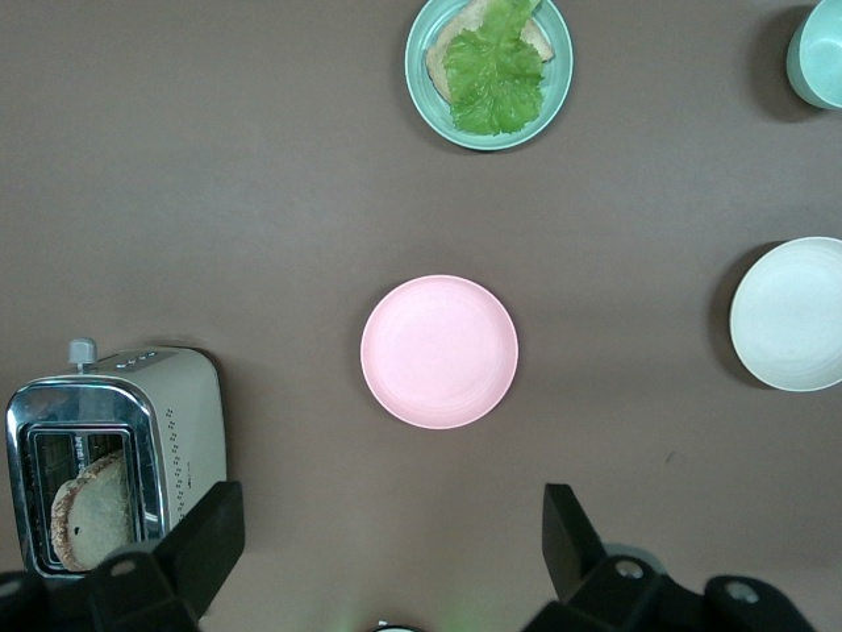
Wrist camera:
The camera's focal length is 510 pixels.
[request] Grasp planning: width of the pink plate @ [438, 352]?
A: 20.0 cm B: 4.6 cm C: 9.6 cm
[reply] A
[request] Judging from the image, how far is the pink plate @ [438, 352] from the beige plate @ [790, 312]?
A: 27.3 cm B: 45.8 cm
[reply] B
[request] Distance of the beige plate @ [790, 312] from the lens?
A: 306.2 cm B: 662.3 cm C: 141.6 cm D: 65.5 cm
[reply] D
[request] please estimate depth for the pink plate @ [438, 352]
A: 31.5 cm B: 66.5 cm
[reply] B
